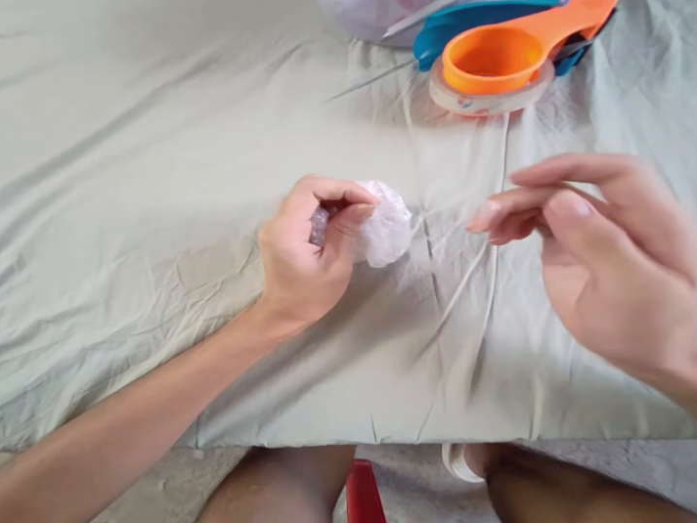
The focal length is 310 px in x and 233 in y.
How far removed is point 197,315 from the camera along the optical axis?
10.35 inches

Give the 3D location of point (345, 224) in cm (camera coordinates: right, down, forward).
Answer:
(-0.2, -3.1, 19.1)

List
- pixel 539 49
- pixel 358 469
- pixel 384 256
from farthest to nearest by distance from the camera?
pixel 358 469
pixel 539 49
pixel 384 256

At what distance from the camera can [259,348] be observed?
0.210m

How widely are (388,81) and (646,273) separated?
1.081 feet

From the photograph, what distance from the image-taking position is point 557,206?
0.133 m

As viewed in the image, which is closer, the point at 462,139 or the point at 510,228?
the point at 510,228

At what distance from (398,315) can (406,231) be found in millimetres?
91

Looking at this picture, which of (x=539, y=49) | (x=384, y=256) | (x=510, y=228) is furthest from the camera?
(x=539, y=49)

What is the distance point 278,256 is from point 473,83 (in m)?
0.247

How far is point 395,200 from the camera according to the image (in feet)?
0.737

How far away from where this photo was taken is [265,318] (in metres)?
0.204

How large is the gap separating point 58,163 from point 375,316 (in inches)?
15.16

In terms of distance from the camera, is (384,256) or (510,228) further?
(384,256)

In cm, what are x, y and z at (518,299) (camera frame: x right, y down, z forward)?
(13.5, 4.0, 24.8)

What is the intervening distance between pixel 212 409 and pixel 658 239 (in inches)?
12.04

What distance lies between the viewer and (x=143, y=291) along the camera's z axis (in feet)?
0.910

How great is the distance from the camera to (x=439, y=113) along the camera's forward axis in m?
0.301

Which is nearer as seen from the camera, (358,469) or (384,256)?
(384,256)

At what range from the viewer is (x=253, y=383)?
24.2cm

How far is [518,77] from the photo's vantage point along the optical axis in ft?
0.816

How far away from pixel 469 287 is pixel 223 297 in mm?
208

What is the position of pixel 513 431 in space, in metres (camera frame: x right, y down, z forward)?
(0.118, 0.161, 0.224)
